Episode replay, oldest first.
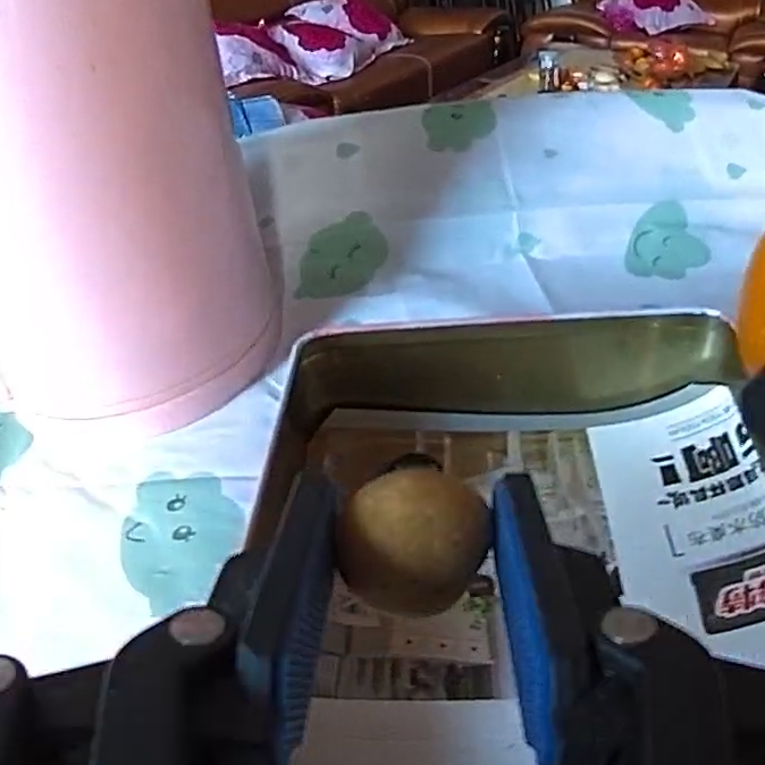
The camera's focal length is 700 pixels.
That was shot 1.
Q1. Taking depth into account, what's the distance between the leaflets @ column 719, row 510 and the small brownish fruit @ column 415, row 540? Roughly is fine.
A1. 14 cm

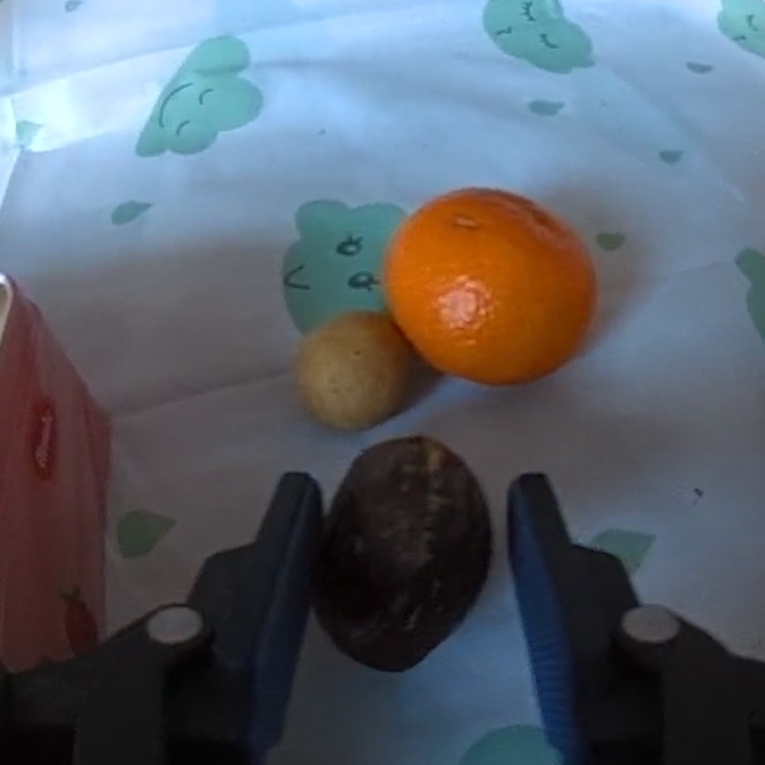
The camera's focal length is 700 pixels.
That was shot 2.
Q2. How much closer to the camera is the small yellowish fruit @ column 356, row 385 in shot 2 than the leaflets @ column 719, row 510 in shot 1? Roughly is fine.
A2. 6 cm

